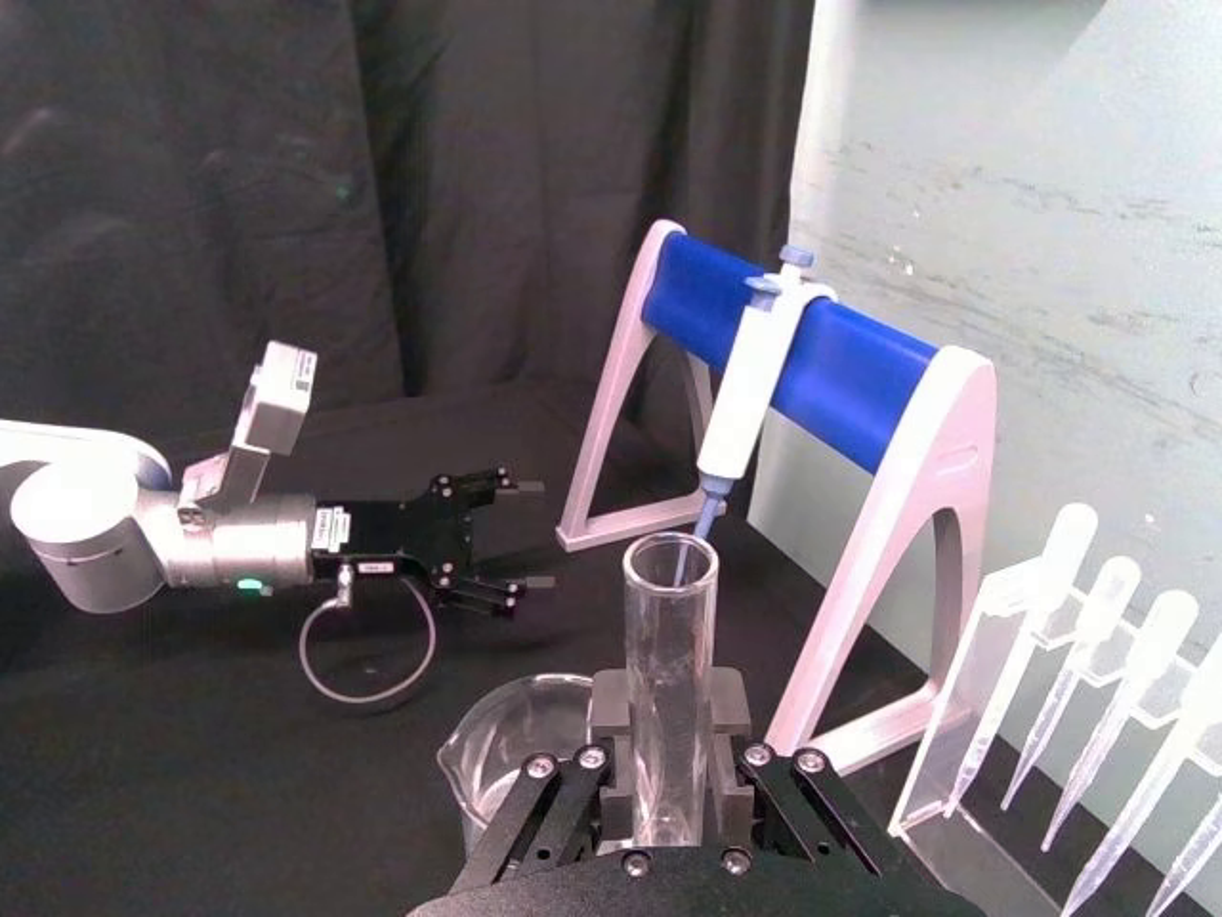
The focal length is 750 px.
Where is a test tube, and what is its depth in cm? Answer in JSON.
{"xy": [669, 782], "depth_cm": 14.5}
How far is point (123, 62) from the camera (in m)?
0.63
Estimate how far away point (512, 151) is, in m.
0.81
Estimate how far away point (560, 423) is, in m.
0.86
